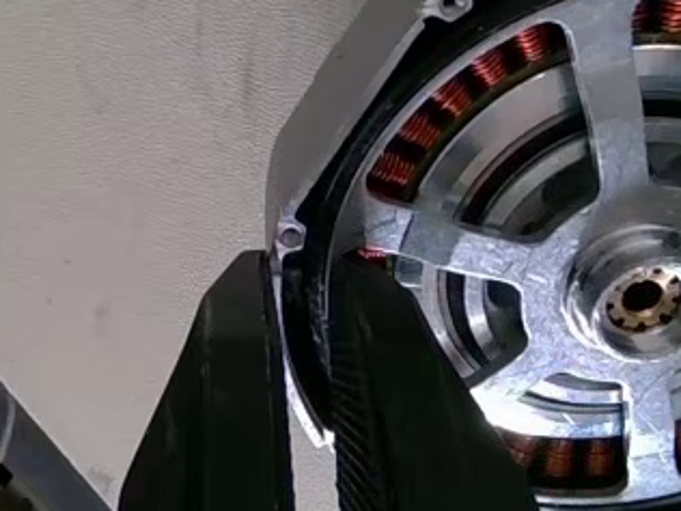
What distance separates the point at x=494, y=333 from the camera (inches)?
4.2 in.
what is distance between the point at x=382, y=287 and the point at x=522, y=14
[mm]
31 mm.
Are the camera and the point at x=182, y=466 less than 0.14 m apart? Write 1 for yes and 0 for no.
1
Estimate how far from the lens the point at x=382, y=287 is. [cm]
8.5 cm.
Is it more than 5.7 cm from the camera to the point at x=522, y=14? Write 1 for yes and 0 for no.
1
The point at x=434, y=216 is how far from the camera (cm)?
9.8 cm.
